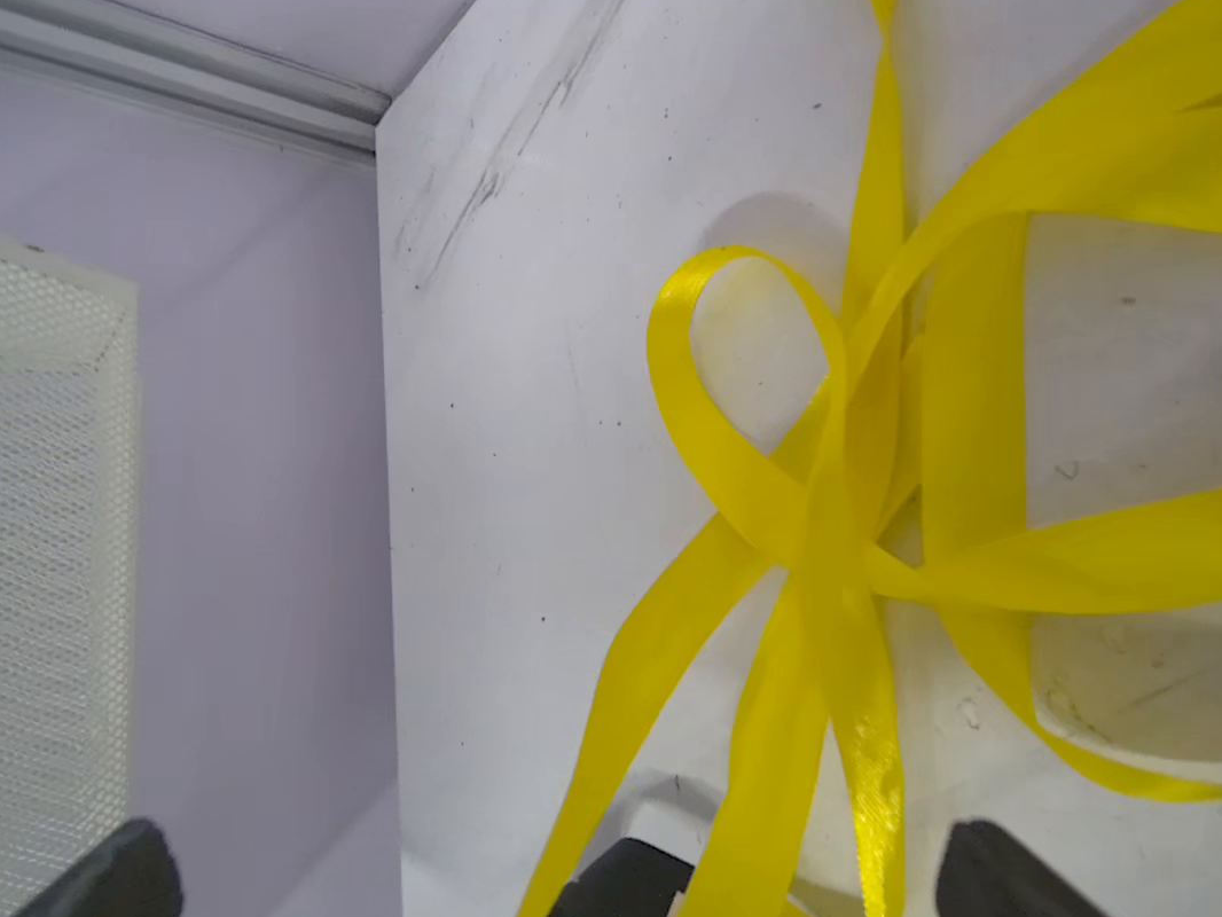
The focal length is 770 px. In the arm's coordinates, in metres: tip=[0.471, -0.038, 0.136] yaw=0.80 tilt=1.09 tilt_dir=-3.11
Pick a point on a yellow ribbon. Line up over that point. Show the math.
Yellow ribbon: pixel (855, 511)
Spot straight below the gripper: (569, 864)
Gap right in the picture ≈ -0.021 m, after correcting for the viewing angle (in raw pixels, the point is right of the landing spot)
Gap up in the picture ≈ 0.048 m
Picture right, in the arm's axes = (cos(yaw), sin(yaw)) = (cos(0.80), sin(0.80)) = (0.697, 0.717)
Picture up, in the arm's axes = (-sin(yaw), cos(yaw)) = (-0.717, 0.697)
Move = gap right × picture right + gap up × picture up = -0.021 × (0.697, 0.717) + 0.048 × (-0.717, 0.697) = (-0.049, 0.018) m
Target = tip + move = (0.471, -0.038) + (-0.049, 0.018) = (0.422, -0.020) m
Length of the move = √((-0.049)² + 0.018²) = 0.052 m
Lined up already (within 0.02 m)? 0.052 ≥ 0.02, so no
